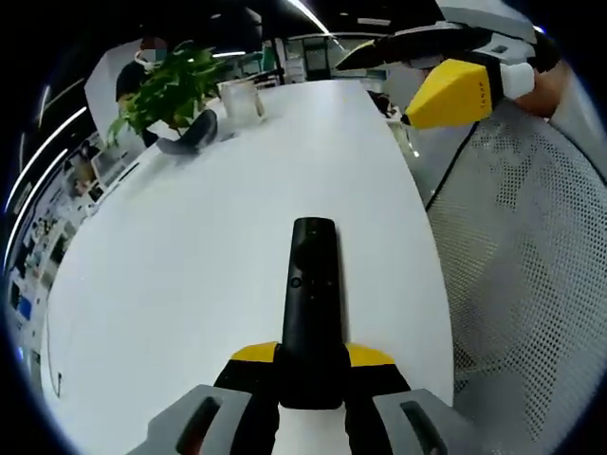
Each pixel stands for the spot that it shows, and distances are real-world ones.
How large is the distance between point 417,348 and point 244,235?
0.631ft

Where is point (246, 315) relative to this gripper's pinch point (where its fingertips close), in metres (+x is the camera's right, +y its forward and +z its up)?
(-0.052, 0.026, -0.009)

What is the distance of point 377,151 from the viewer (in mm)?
284

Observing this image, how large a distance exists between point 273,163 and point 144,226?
9.81 inches

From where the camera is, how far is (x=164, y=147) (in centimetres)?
33.0

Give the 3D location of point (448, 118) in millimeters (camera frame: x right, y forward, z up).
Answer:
(54, 56, 50)

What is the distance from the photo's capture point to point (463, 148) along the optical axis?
150mm

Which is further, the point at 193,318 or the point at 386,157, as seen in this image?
the point at 386,157

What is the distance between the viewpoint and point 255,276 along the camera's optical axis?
172 mm

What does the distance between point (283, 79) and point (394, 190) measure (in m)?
1.686

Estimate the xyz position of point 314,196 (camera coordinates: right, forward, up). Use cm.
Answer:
(0.1, 22.9, 5.3)

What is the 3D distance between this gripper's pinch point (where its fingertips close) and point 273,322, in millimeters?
36

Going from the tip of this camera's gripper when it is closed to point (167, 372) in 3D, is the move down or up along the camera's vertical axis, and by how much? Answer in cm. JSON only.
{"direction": "down", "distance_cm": 6.8}

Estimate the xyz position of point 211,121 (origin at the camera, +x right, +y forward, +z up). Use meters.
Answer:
(-0.258, 0.395, 0.307)

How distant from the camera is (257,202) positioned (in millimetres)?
236

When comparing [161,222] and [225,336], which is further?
[161,222]

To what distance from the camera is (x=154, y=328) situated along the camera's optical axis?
145 mm

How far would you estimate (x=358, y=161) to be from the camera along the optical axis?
0.267 m

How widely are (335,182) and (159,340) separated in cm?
26.9

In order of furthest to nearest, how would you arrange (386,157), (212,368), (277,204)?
(386,157) > (277,204) > (212,368)

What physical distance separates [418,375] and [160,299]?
0.249m

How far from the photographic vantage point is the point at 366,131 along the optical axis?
0.339 metres

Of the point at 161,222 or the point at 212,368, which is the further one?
the point at 161,222

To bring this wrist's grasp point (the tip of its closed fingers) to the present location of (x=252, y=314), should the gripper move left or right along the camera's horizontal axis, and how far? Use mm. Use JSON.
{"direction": "left", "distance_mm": 46}

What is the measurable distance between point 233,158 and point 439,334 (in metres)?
0.393

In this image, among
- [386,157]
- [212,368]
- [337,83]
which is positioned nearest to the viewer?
[212,368]

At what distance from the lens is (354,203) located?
0.213 meters
